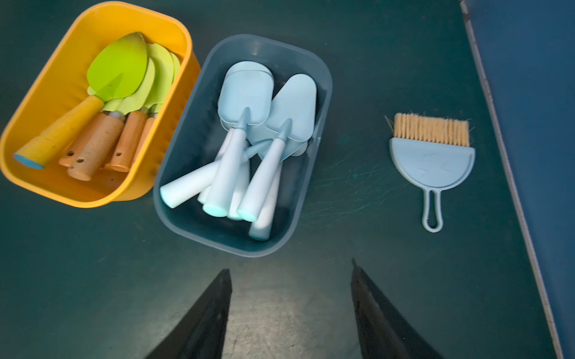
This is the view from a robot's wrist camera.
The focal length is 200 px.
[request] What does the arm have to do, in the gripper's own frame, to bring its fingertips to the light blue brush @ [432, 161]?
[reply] 8.3 inches to the right, then 1.4 inches down, then 8.4 inches forward
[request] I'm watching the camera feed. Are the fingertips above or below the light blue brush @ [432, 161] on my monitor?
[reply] below
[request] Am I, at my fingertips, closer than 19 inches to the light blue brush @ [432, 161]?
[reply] yes
